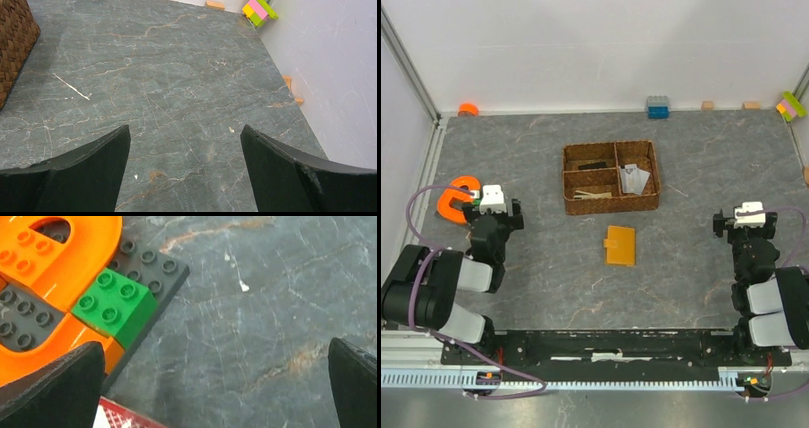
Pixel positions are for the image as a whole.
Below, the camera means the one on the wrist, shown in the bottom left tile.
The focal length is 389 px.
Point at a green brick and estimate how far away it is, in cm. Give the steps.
Position in the image: (117, 300)
Endpoints: (89, 286), (143, 324)
Apparent size = √((143 − 89)² + (324 − 286)²) = 66 px
Actual size ≈ 3.6 cm
Depth = focal length × actual size ÷ apparent size = 389 × 3.6 ÷ 66 = 21.2 cm
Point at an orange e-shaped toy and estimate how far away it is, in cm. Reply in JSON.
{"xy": [13, 264], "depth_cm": 22.1}
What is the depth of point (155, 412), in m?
0.203
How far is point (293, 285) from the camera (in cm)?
23.1
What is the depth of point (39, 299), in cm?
22.6
